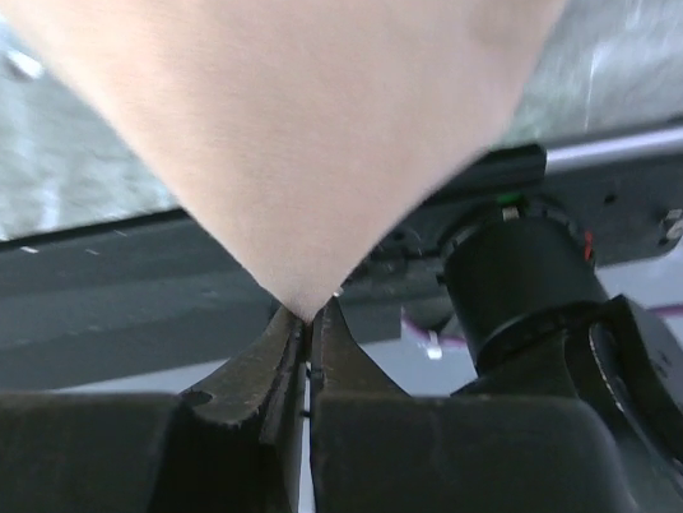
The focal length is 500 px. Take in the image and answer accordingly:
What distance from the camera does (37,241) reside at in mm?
219

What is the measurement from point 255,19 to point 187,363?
21.6 centimetres

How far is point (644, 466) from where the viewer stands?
129 mm

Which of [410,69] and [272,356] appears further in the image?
[410,69]

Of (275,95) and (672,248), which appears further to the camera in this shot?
(672,248)

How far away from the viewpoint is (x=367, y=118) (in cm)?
17.6

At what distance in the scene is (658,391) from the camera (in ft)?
0.459

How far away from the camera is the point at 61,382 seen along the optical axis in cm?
30.1

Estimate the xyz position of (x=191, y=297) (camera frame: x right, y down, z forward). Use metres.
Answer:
(-0.078, 0.021, 0.259)

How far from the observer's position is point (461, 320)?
0.217 metres

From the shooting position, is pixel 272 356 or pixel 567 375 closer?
pixel 272 356

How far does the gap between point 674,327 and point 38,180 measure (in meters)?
0.404

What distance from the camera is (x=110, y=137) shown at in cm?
18.6

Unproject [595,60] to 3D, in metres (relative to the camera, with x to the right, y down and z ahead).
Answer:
(0.097, -0.075, 0.191)

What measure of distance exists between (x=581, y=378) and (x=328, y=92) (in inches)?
4.63

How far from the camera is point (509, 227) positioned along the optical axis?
0.704 feet

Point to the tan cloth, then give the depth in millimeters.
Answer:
[280,93], 162 millimeters

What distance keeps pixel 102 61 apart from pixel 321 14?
0.231 ft
